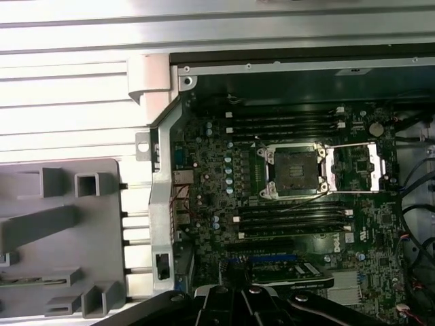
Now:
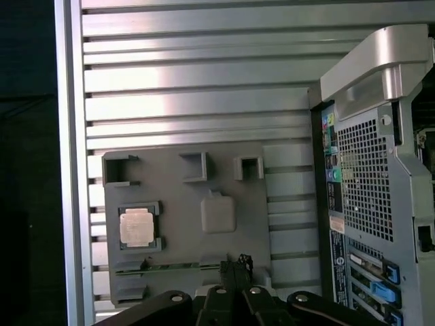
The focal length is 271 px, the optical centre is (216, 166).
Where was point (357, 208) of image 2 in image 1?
hidden
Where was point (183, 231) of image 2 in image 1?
[36, 246]
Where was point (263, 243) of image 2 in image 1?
[115, 258]
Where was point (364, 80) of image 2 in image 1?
hidden
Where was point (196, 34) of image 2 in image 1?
[55, 52]
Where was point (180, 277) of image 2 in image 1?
[32, 291]
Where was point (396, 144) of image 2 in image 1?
[154, 170]
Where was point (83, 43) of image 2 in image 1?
out of view
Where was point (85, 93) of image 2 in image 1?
out of view
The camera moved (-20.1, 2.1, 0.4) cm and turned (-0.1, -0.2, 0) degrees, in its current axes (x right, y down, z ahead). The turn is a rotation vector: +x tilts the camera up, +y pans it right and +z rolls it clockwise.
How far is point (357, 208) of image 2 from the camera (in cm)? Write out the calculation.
In image 1: hidden, so can't triangulate
Depth by eye ≈ 28.4 cm
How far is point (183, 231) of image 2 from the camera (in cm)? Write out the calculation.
In image 1: (36, 246)
Lens distortion: small
Corrected for the turn = (36, 246) rotated by (0.1, 0.2, 0) degrees = (37, 245)
Parallax in x = 37 - 183 = -146 px
Pixels from centre = 37 - 216 = -179 px
Depth = (focal length * move right - pixels from centre * move ahead) / parallax = (271 * (-20.1) - (-179) * 0.4) / (-146) = (-5447.1 - (-71.6)) / (-146) = -5375.5 / (-146) = 36.8 cm
